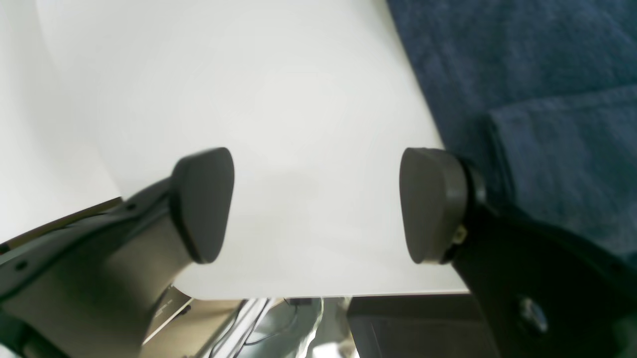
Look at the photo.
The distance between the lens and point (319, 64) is 0.171 meters.
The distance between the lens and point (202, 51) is 0.204 meters.
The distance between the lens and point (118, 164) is 0.293 meters.
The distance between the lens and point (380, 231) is 0.192 meters.
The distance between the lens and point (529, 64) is 0.129 meters.
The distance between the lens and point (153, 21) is 0.212 meters.
